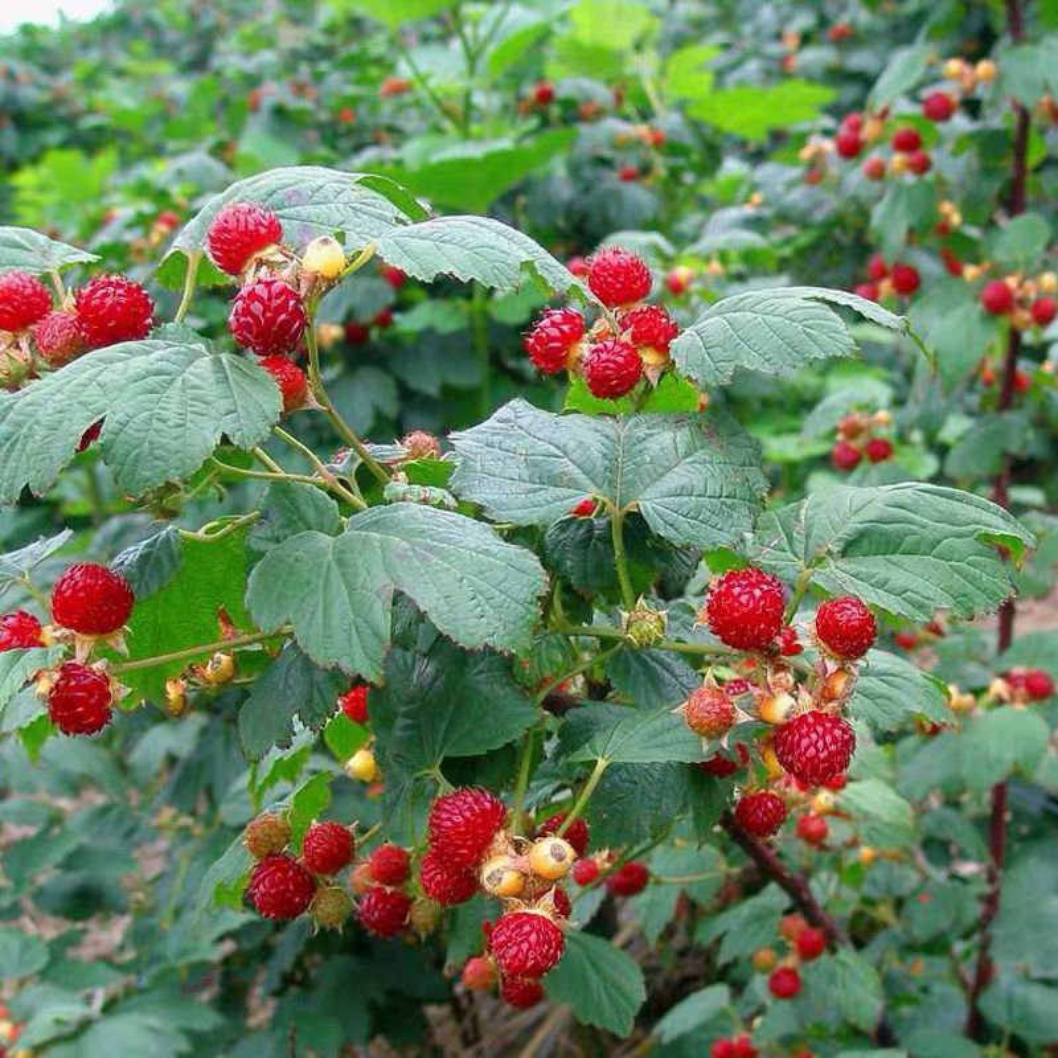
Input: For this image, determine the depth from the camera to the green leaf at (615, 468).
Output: Roughly 41.1 cm
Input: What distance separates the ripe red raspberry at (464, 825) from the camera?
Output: Roughly 37.3 cm
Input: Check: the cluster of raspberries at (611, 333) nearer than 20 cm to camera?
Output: Nope
